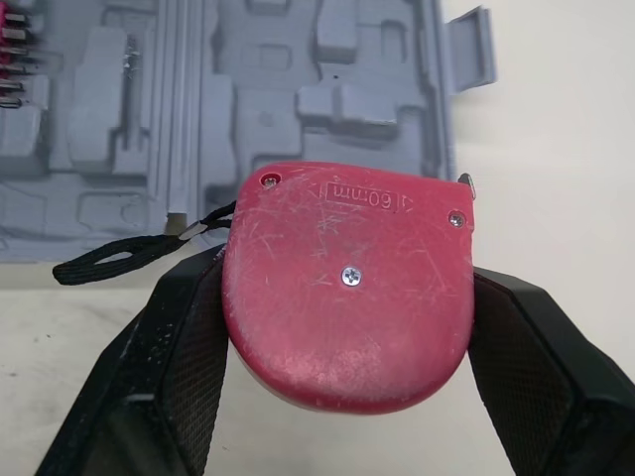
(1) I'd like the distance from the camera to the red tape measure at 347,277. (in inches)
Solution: Approximately 3.4 in.
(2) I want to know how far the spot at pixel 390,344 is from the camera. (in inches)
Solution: The depth is 3.2 in.
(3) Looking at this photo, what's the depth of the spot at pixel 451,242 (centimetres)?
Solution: Roughly 9.2 cm.
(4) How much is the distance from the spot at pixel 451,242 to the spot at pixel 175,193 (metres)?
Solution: Somewhere around 0.111 m.
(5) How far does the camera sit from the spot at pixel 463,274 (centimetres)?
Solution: I'd estimate 8.9 cm.
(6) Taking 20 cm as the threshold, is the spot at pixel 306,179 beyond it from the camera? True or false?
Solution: false
